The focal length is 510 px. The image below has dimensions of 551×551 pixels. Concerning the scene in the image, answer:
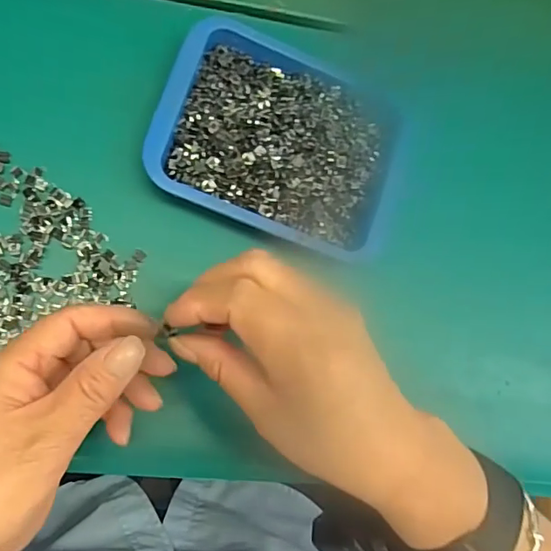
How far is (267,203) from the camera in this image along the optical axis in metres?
0.314

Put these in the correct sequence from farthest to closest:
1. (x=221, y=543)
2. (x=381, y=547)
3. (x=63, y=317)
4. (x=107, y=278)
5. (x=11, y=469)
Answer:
1. (x=221, y=543)
2. (x=107, y=278)
3. (x=381, y=547)
4. (x=63, y=317)
5. (x=11, y=469)

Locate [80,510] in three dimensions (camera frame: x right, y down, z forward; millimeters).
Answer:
(-178, 215, 424)

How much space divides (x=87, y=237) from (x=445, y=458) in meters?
0.225

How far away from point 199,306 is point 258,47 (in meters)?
0.204

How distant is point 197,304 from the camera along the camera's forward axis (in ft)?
0.690

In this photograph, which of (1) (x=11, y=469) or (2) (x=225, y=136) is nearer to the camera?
(1) (x=11, y=469)

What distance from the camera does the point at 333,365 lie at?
0.657 ft

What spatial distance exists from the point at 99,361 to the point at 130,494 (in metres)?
0.268

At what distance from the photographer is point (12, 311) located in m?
0.270

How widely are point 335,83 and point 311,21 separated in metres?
0.052

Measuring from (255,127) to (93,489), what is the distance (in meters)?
0.353

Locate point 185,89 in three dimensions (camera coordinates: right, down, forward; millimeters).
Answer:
(-57, -111, 311)

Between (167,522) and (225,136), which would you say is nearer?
(225,136)

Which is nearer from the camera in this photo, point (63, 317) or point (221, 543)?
point (63, 317)

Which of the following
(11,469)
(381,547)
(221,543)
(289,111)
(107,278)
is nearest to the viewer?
(11,469)

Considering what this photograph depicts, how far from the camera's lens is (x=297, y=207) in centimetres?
32.2

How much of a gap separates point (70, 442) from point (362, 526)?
0.154 metres

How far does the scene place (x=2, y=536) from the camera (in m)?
0.181

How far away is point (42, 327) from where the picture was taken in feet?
0.695

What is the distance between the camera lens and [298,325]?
0.202 metres

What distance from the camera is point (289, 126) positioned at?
0.322 m

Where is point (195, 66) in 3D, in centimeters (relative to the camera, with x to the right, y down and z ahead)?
(-5.1, -12.6, 31.6)
